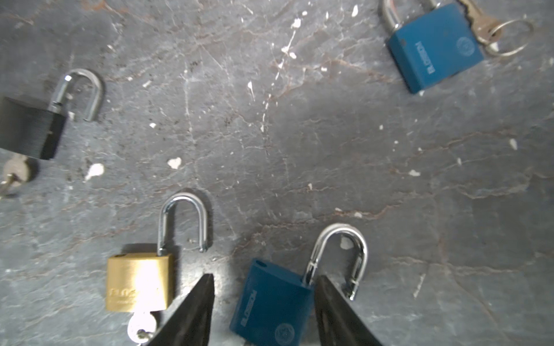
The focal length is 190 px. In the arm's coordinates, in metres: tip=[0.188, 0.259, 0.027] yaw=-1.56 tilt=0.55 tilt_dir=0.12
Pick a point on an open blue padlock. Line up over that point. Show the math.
Open blue padlock: pixel (270, 302)
Spot straight below the gripper: (263, 277)
Gap right in the picture ~ 0.004 m
Gap up in the picture ~ -0.012 m
Picture right, in the arm's axes = (cos(yaw), sin(yaw)) = (cos(-1.56), sin(-1.56)) = (0.011, -1.000)
Picture up, in the arm's axes = (-sin(yaw), cos(yaw)) = (1.000, 0.011)
Move = gap right * picture right + gap up * picture up = 0.004 * (0.011, -1.000) + (-0.012) * (1.000, 0.011) = (-0.012, -0.004) m
New position = tip + move = (0.188, 0.259) + (-0.012, -0.004) = (0.176, 0.255) m
Length of the move = sqrt((-0.012)**2 + (-0.004)**2) = 0.013 m
Lined up already (within 0.02 m)? 0.013 < 0.02, so yes
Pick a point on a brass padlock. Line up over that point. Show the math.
Brass padlock: pixel (139, 281)
Spot straight below the gripper: (263, 277)
Gap right in the picture ~ -0.069 m
Gap up in the picture ~ -0.004 m
Picture right, in the arm's axes = (cos(yaw), sin(yaw)) = (cos(-1.56), sin(-1.56)) = (0.011, -1.000)
Picture up, in the arm's axes = (-sin(yaw), cos(yaw)) = (1.000, 0.011)
Move = gap right * picture right + gap up * picture up = -0.069 * (0.011, -1.000) + (-0.004) * (1.000, 0.011) = (-0.005, 0.069) m
New position = tip + move = (0.188, 0.259) + (-0.005, 0.069) = (0.183, 0.328) m
Length of the move = sqrt((-0.005)**2 + 0.069**2) = 0.069 m
Lined up already (within 0.02 m)? 0.069 >= 0.02, so no
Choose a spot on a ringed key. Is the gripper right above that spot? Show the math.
Ringed key: pixel (485, 25)
Spot straight below the gripper: (263, 277)
Gap right in the picture ~ 0.133 m
Gap up in the picture ~ 0.133 m
Picture right, in the arm's axes = (cos(yaw), sin(yaw)) = (cos(-1.56), sin(-1.56)) = (0.011, -1.000)
Picture up, in the arm's axes = (-sin(yaw), cos(yaw)) = (1.000, 0.011)
Move = gap right * picture right + gap up * picture up = 0.133 * (0.011, -1.000) + 0.133 * (1.000, 0.011) = (0.134, -0.132) m
New position = tip + move = (0.188, 0.259) + (0.134, -0.132) = (0.322, 0.127) m
Length of the move = sqrt(0.134**2 + (-0.132)**2) = 0.188 m
Lined up (within 0.02 m)? 0.188 >= 0.02, so no
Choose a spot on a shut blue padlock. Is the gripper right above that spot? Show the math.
Shut blue padlock: pixel (434, 48)
Spot straight below the gripper: (263, 277)
Gap right in the picture ~ 0.093 m
Gap up in the picture ~ 0.113 m
Picture right, in the arm's axes = (cos(yaw), sin(yaw)) = (cos(-1.56), sin(-1.56)) = (0.011, -1.000)
Picture up, in the arm's axes = (-sin(yaw), cos(yaw)) = (1.000, 0.011)
Move = gap right * picture right + gap up * picture up = 0.093 * (0.011, -1.000) + 0.113 * (1.000, 0.011) = (0.114, -0.092) m
New position = tip + move = (0.188, 0.259) + (0.114, -0.092) = (0.302, 0.167) m
Length of the move = sqrt(0.114**2 + (-0.092)**2) = 0.146 m
Lined up (within 0.02 m)? 0.146 >= 0.02, so no
